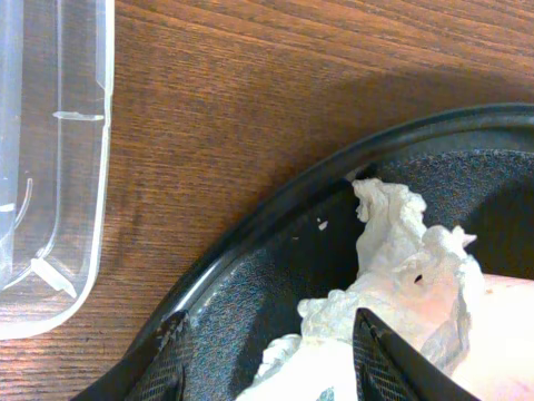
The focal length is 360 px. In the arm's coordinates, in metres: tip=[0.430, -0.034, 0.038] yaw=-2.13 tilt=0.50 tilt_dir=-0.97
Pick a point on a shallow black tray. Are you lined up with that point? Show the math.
Shallow black tray: at (515, 168)
Where the gripper would land: (248, 288)
Error right in the image: about 0.125 m
Error up in the image: about 0.050 m
Image right, in the arm's axes = (cos(yaw), sin(yaw)) = (cos(-2.13), sin(-2.13)) = (-0.531, -0.848)
Image up, in the arm's axes = (-sin(yaw), cos(yaw)) = (0.848, -0.531)
Move = error right * image right + error up * image up = 0.125 * (-0.531, -0.848) + 0.050 * (0.848, -0.531) = (-0.024, -0.133) m
Goal = tip + move = (0.430, -0.034) + (-0.024, -0.133) = (0.406, -0.167) m
Length of the move = sqrt((-0.024)^2 + (-0.133)^2) = 0.135 m
Lined up (within 0.02 m)? 0.135 >= 0.02, so no
